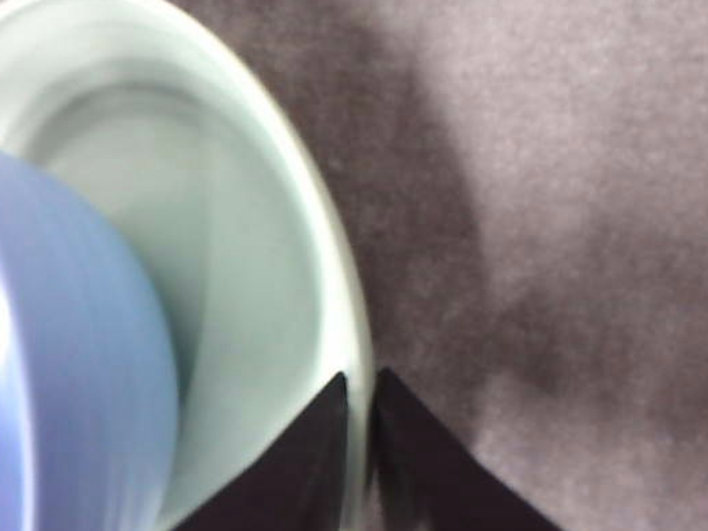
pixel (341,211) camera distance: 15.0 cm
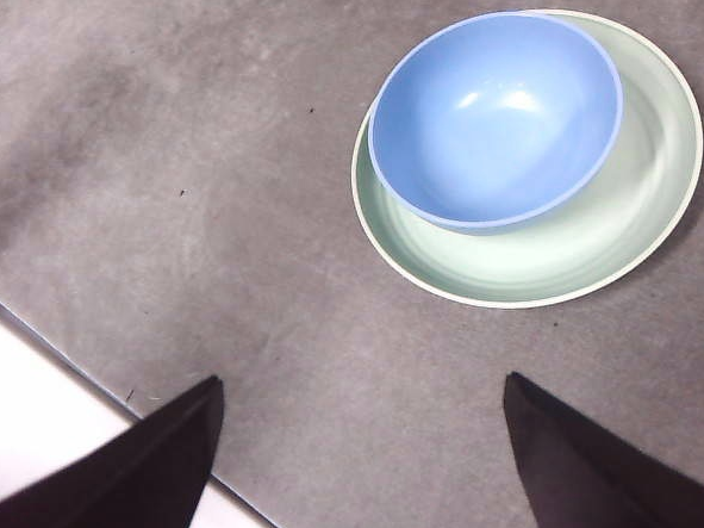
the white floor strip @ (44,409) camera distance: 40.0 cm
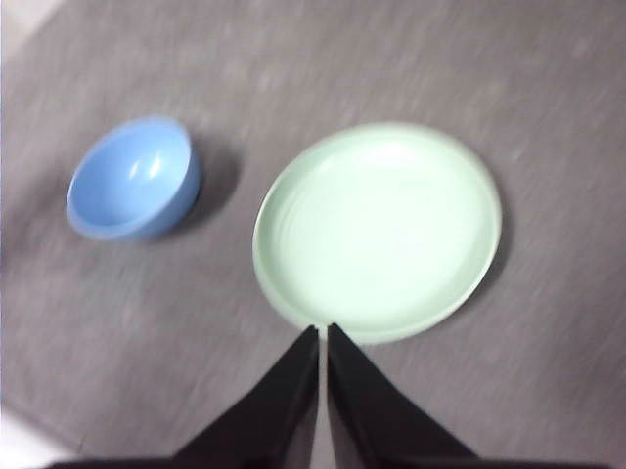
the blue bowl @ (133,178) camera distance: 48.6 cm
